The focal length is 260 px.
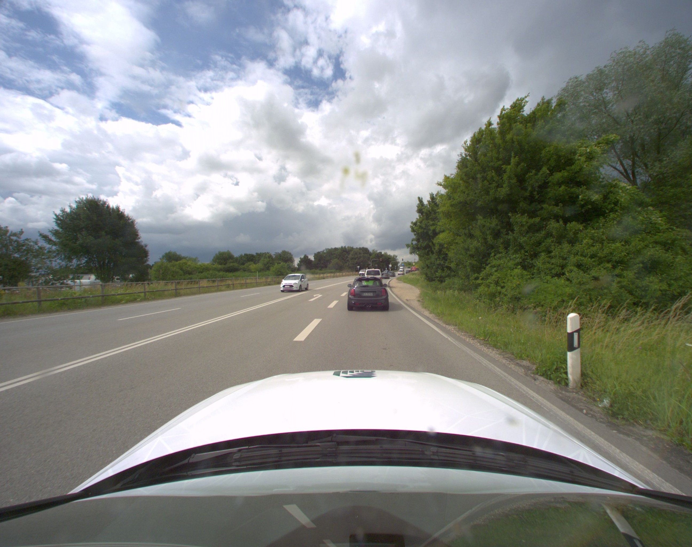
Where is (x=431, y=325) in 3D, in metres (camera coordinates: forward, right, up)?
(7.47, 2.33, -1.53)

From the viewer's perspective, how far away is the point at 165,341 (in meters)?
6.17

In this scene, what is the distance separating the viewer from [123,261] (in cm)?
3603

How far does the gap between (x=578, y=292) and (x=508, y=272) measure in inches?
115

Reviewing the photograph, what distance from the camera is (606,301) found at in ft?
23.0

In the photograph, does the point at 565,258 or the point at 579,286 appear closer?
the point at 579,286

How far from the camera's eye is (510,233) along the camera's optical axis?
12413 millimetres

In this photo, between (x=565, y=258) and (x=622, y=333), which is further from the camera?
(x=565, y=258)

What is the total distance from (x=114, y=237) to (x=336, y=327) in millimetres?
45381

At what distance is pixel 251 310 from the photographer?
11.3 metres

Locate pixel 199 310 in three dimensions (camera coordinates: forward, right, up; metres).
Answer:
(11.48, -6.71, -1.70)

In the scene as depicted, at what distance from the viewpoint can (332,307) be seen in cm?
1164

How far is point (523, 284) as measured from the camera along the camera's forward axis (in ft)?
26.2

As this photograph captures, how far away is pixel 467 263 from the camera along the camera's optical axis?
11.8 m

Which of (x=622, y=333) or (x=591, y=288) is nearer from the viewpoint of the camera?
(x=622, y=333)

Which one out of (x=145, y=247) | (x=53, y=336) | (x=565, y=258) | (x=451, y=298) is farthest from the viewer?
(x=145, y=247)

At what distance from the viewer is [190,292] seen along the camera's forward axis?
20376mm

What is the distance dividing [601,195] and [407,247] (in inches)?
706

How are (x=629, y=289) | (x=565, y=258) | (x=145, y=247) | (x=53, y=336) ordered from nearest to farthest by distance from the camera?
1. (x=53, y=336)
2. (x=629, y=289)
3. (x=565, y=258)
4. (x=145, y=247)

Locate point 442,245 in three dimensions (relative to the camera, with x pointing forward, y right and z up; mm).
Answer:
(22184, 7862, 2279)

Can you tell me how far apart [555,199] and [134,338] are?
1469 cm

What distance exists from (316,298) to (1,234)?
2107 cm

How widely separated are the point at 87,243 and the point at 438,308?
47.5 meters
